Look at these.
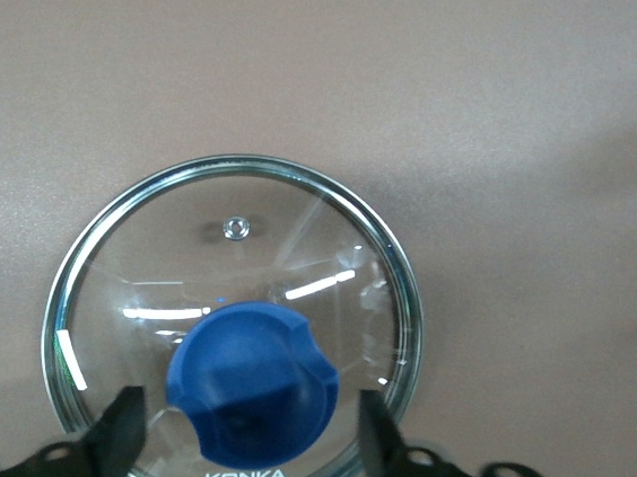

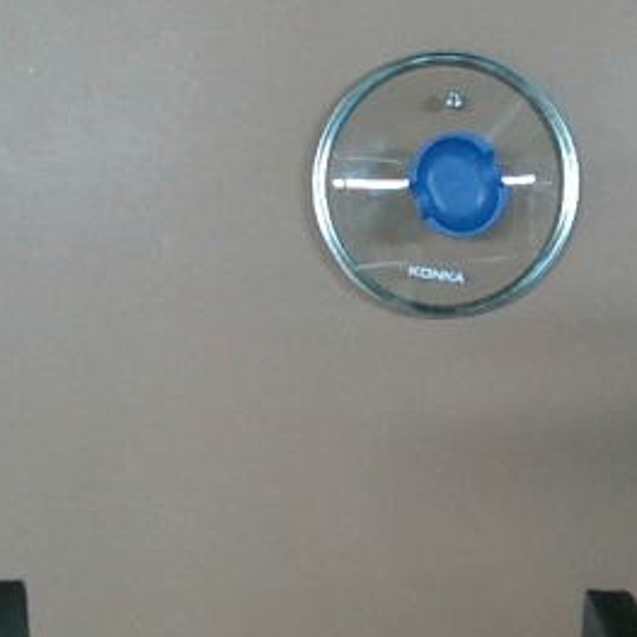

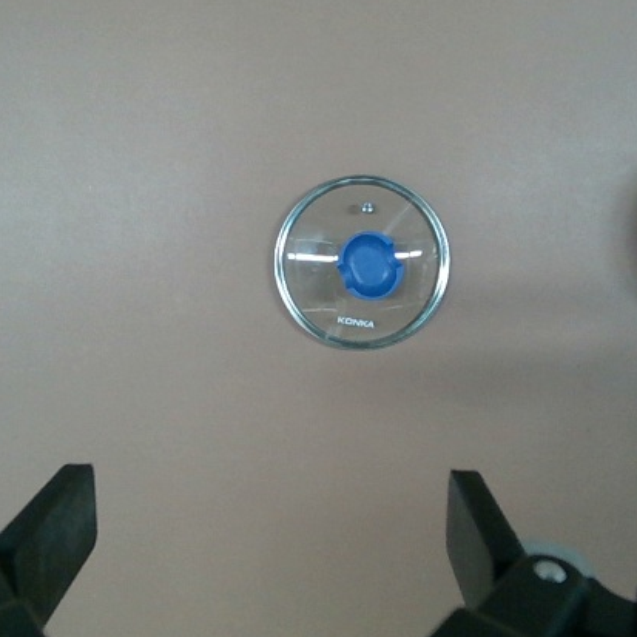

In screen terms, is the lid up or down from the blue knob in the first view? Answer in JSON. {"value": "up"}
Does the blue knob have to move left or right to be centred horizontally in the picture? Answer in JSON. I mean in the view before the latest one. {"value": "left"}
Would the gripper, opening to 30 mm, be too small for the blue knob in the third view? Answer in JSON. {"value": true}
